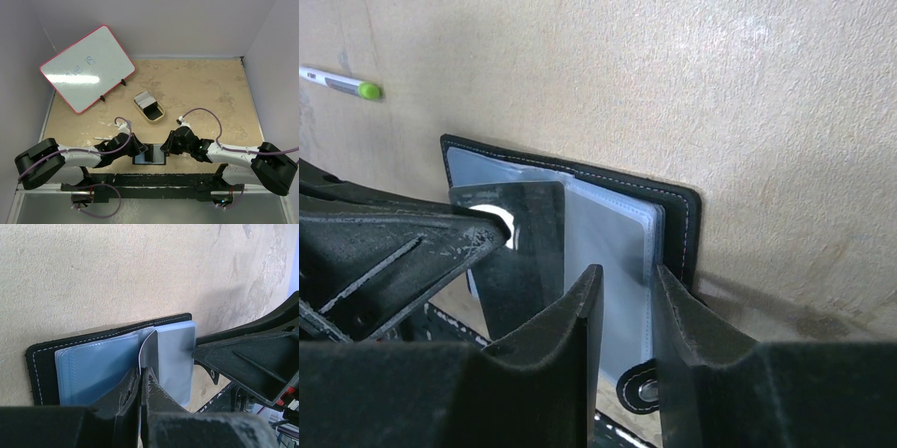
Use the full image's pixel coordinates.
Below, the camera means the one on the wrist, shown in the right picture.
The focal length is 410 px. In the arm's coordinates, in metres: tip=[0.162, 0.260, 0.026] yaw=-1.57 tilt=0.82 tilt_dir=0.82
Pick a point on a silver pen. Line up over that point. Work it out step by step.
Silver pen: at (334, 82)
Spot straight below the gripper: (636, 266)
Gap right in the image ≈ -0.251 m
Gap up in the image ≈ 0.064 m
Image right, in the arm's axes = (cos(yaw), sin(yaw)) = (cos(-1.57), sin(-1.57)) = (0.001, -1.000)
Image up, in the arm's axes = (-sin(yaw), cos(yaw)) = (1.000, 0.001)
Move = gap right · image right + gap up · image up = -0.251 · (0.001, -1.000) + 0.064 · (1.000, 0.001) = (0.064, 0.251) m
Target = tip + move = (0.162, 0.260) + (0.064, 0.251) = (0.226, 0.511) m
Length of the move = √(0.064² + 0.251²) = 0.259 m
Lined up before the move (within 0.02 m)? 0.259 ≥ 0.02, so no
